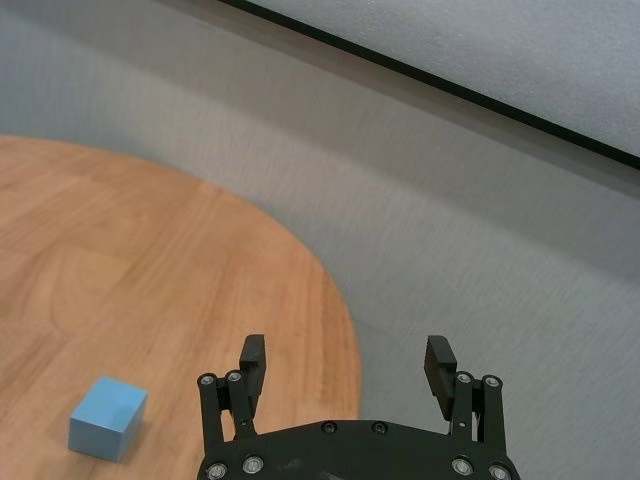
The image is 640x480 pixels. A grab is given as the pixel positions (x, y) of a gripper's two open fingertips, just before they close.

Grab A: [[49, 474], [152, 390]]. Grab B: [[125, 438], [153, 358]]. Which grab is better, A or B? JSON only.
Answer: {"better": "A", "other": "finger_hits_object"}

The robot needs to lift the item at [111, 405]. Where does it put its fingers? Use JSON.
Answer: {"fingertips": [[65, 415], [151, 439]]}

